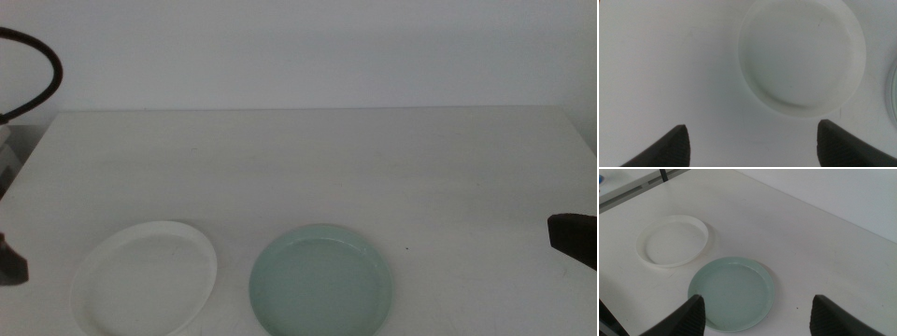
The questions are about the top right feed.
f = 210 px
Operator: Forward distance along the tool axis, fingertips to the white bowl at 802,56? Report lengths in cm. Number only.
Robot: 19.8
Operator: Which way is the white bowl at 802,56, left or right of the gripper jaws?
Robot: right
